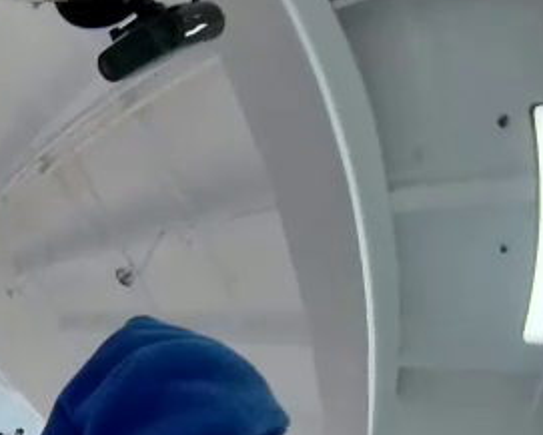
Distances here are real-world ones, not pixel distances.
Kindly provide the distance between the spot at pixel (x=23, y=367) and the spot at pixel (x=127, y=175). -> roughly 5.05 metres
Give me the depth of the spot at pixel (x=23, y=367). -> roughly 4.17 metres
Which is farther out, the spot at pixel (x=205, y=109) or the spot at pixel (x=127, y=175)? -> the spot at pixel (x=127, y=175)
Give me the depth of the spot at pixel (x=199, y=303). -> roughly 3.32 metres
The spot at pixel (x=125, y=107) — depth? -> roughly 2.51 metres
